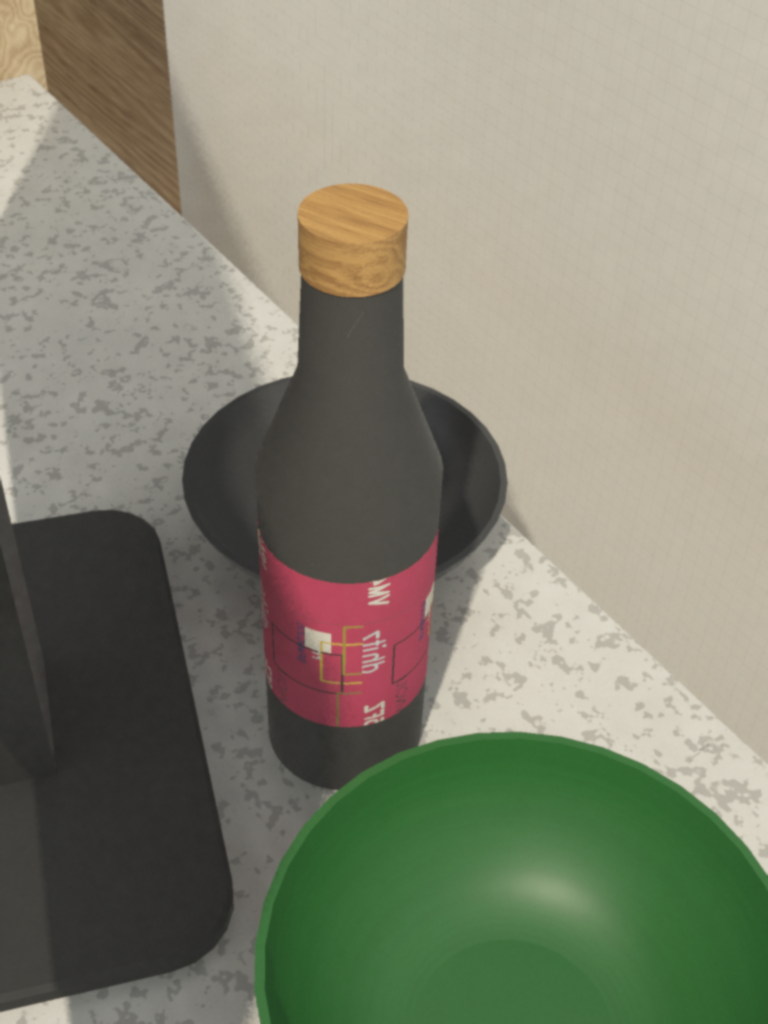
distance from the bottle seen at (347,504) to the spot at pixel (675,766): 19 cm
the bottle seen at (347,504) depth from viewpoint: 40 cm
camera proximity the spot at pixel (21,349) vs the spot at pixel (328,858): the spot at pixel (328,858)
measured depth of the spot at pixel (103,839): 47 cm
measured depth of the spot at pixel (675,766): 52 cm
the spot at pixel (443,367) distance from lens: 83 cm
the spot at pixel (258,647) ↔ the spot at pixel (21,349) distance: 24 cm
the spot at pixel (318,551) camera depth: 41 cm
